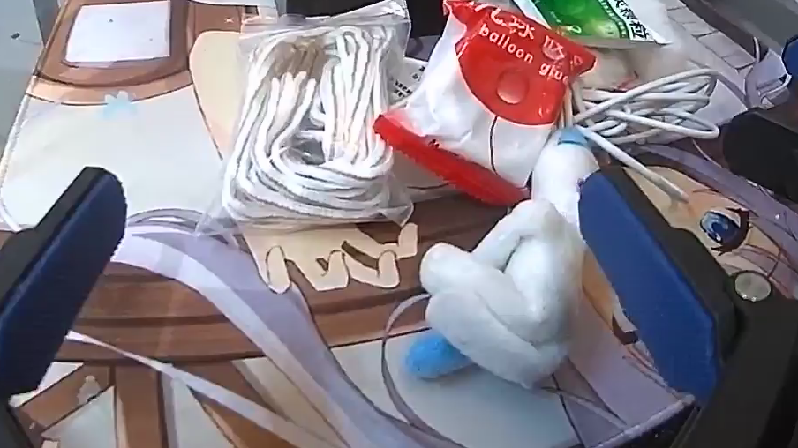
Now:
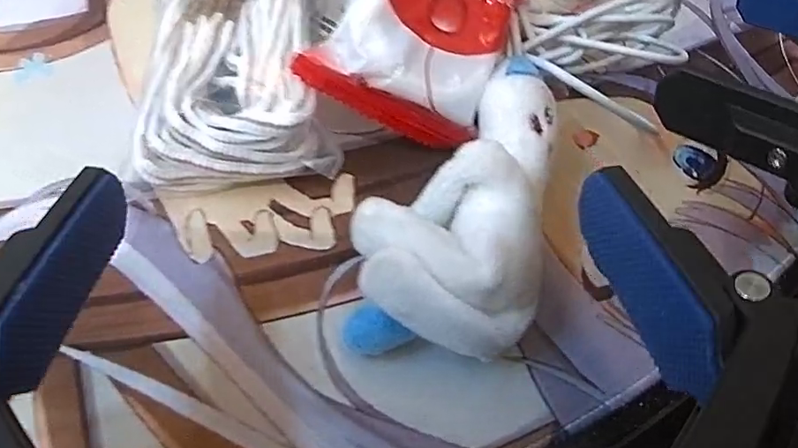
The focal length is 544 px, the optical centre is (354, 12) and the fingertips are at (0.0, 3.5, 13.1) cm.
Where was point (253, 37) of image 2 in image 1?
[337, 97]
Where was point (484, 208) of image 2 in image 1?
[536, 256]
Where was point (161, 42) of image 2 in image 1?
[250, 95]
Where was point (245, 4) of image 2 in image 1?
[327, 65]
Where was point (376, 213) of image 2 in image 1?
[443, 256]
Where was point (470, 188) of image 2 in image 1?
[525, 239]
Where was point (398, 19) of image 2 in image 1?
[469, 91]
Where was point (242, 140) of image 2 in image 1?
[326, 188]
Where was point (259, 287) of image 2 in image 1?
[330, 316]
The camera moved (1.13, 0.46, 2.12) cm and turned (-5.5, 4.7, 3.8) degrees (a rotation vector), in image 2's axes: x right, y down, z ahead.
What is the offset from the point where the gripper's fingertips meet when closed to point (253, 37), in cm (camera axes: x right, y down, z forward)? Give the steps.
In image 1: (337, 97)
Lens distortion: small
Corrected for the turn = (337, 97) rotated by (5.5, -4.7, -3.8) degrees = (296, 47)
Disparity in x = 296 - 253 = 43 px
Pixels from centre = 296 - 354 = -58 px
Depth = (focal length * move right - pixels from centre * move ahead) / disparity = (544 * 1.13 - (-58) * 2.12) / 43 = (614.72 - (-122.96)) / 43 = 737.68 / 43 = 17.2 cm
Right of the camera = (x - centre x) * depth / focal length = (253 - 354) * 17.2 / 544 = -3.2 cm
Down from the camera = (y - centre y) * depth / focal length = (37 - 12) * 17.2 / 544 = 0.8 cm
From the fingertips = (right, down, depth) - fingertips = (-3.2, 0.8, 17.2) - (0.0, 3.5, 13.1) = (-3.2, -2.7, 4.1) cm
Is that point where the fingertips would close? no
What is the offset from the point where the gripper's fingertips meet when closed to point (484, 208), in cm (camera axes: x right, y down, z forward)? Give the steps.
In image 1: (536, 256)
Lens distortion: too large to triangulate
Estimated depth ≈ 11.3 cm
Right of the camera ≈ 2.9 cm
Down from the camera ≈ 4.4 cm
From the fingertips = (right, down, depth) - fingertips = (2.9, 4.4, 11.3) - (0.0, 3.5, 13.1) = (2.9, 0.9, -1.8) cm
Is that point where the fingertips would close? maybe
